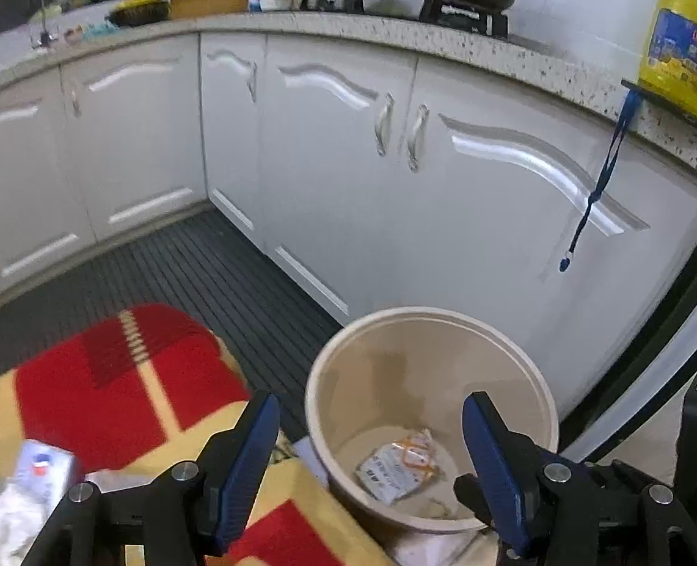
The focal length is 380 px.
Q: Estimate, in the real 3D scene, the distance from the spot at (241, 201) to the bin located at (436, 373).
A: About 87.6 centimeters.
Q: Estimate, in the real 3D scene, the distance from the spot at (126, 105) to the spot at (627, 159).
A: About 127.0 centimeters.
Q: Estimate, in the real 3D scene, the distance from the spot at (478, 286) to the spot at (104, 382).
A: About 51.0 centimeters.
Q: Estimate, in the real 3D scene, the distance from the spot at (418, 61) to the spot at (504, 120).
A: About 16.3 centimeters.
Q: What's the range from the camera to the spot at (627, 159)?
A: About 31.3 centimeters.
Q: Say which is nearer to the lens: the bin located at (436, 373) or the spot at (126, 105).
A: The bin located at (436, 373).
